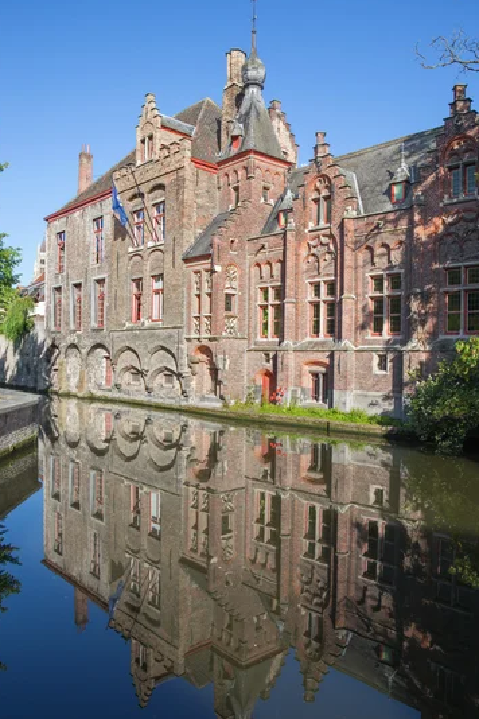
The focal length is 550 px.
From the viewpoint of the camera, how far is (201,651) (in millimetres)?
6016

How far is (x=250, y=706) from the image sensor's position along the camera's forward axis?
514 centimetres

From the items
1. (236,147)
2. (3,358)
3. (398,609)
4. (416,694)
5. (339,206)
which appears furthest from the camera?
(3,358)

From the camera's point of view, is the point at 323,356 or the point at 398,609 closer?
the point at 398,609

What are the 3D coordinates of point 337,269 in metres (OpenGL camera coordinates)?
(4.14, 3.80, -23.49)

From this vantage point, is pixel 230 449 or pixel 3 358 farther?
pixel 3 358

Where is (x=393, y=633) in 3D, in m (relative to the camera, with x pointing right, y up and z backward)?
(1.75, -3.10, -6.22)

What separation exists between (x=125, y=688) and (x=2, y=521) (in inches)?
228

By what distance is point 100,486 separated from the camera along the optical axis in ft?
40.6

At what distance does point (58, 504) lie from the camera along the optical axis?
443 inches

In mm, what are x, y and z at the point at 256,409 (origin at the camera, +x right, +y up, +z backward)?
(731, -2190, -24018)

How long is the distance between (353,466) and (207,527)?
231 inches

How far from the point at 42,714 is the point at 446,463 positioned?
12257mm

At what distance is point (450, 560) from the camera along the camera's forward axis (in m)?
8.05

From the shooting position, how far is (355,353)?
22348 millimetres

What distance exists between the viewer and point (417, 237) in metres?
20.4

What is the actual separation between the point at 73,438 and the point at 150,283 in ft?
45.0

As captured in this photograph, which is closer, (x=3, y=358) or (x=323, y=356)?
(x=323, y=356)

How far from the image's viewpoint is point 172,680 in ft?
18.5

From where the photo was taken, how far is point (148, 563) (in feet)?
27.2

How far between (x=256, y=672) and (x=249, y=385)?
68.0 ft

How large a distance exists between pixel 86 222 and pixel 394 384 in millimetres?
24469

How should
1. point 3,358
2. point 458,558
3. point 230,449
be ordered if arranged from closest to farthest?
1. point 458,558
2. point 230,449
3. point 3,358
